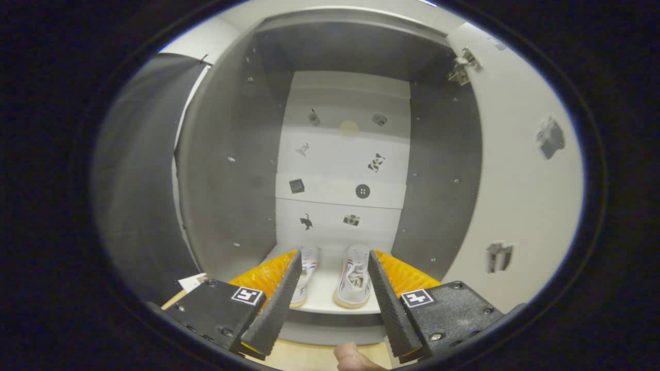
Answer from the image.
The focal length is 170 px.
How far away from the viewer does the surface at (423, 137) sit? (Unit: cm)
33.4cm.
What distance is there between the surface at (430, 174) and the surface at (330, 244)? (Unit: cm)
33.1cm.
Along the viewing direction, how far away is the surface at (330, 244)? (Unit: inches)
17.9in.
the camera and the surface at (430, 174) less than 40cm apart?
Yes.
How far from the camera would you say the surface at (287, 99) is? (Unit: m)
0.399m.
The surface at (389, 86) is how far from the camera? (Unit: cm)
38.7cm.
